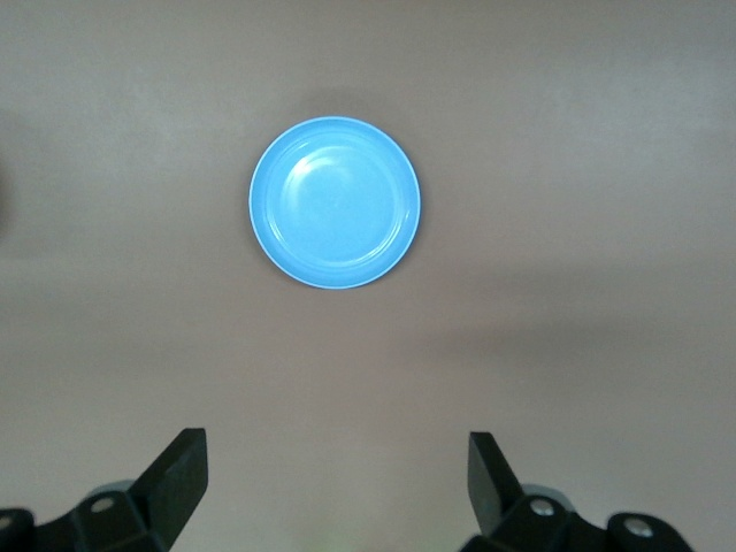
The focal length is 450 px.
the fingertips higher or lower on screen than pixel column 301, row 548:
higher
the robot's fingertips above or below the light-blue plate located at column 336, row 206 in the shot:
below
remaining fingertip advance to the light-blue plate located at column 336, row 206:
0.390 metres
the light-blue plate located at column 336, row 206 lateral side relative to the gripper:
left
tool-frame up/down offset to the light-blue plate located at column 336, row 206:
0.102 metres up
